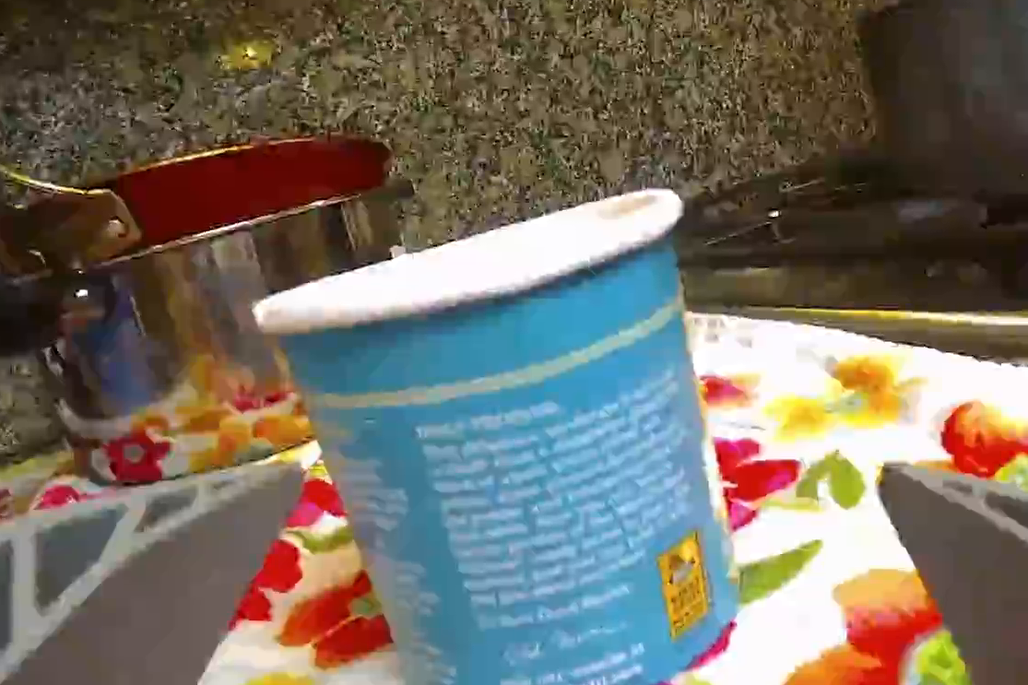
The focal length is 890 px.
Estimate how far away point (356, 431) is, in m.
0.151
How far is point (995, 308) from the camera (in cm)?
30.2
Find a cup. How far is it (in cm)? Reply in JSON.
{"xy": [521, 467], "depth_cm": 14.5}
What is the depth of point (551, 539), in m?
0.148
